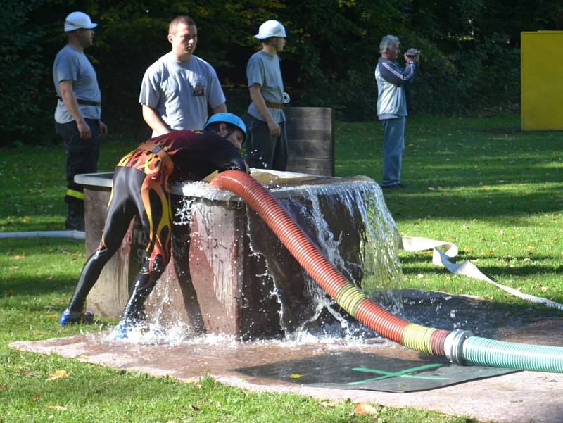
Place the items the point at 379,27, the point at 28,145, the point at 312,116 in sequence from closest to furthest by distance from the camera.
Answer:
the point at 312,116 < the point at 28,145 < the point at 379,27

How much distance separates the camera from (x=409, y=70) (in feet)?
42.7

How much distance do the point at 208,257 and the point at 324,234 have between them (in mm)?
765

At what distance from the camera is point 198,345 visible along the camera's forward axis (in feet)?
18.8

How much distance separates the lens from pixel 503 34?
3466 centimetres

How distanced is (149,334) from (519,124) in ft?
70.4

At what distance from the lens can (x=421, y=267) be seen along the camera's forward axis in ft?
27.0

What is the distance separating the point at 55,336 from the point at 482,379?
8.85ft

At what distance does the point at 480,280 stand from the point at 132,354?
3.22 m

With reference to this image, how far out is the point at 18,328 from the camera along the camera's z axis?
6199mm

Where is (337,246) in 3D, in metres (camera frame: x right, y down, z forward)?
(0.36, 0.23, 6.18)

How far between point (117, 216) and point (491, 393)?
2636mm

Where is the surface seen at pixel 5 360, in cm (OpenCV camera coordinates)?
(-153, 82, 529)

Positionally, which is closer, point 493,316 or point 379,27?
point 493,316

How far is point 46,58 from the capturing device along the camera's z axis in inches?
950

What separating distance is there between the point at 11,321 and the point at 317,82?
75.7ft

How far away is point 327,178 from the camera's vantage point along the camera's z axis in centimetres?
682

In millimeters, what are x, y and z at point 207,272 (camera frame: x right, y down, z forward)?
(-458, 378, 5879)

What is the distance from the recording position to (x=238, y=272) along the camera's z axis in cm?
571

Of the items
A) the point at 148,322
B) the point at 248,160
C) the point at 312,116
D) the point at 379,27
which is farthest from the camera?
the point at 379,27

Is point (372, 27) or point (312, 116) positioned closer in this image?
point (312, 116)

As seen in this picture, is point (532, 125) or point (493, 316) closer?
point (493, 316)

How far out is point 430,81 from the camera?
3034cm
